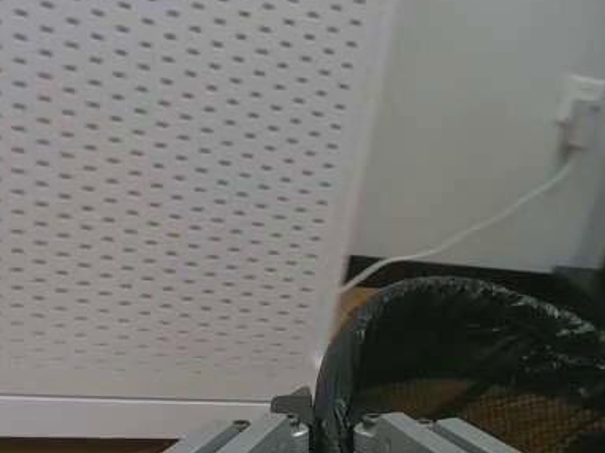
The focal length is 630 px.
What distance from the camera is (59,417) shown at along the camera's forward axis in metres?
0.533

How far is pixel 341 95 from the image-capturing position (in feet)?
1.634

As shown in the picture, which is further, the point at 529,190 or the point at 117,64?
the point at 529,190

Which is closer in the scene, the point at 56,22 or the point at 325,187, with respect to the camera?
the point at 56,22

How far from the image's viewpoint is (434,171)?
1128 mm

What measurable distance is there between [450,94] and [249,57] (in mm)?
688

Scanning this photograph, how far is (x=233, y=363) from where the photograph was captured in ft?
1.827

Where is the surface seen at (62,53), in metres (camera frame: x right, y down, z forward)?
(-0.168, -0.121, 0.440)

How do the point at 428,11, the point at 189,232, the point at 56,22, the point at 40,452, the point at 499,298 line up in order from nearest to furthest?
the point at 499,298 → the point at 56,22 → the point at 189,232 → the point at 40,452 → the point at 428,11

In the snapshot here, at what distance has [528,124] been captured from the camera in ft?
3.723

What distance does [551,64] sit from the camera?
110.6 cm

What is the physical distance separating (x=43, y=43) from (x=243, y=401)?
1.130ft

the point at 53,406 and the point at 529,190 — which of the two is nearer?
the point at 53,406

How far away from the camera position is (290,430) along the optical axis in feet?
0.595

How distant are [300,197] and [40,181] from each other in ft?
0.660

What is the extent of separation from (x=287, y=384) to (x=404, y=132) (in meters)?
0.628

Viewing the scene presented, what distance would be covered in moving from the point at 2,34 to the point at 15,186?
0.352 feet

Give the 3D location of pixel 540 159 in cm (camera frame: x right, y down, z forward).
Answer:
(43.8, -12.3, 116.3)

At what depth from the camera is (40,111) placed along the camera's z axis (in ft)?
1.474

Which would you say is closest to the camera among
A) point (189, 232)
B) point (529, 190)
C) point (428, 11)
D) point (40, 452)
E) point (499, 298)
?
point (499, 298)

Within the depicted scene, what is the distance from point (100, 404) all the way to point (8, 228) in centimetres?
17.5

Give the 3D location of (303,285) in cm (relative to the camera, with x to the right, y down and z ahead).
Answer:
(0.0, 5.3, 54.7)

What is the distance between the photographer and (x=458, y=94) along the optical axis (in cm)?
108.9
